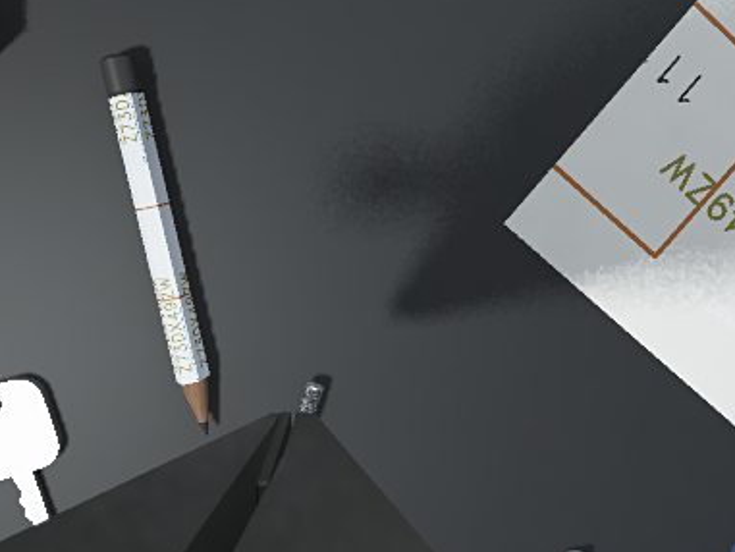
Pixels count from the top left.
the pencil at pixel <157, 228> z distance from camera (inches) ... 7
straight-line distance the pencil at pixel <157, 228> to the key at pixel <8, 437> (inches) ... 3
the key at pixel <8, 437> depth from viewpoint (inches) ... 8
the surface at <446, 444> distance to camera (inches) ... 8
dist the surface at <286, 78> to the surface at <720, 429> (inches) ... 6
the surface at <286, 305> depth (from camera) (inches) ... 8
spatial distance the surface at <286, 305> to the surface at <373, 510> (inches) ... 5
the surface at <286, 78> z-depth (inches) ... 8
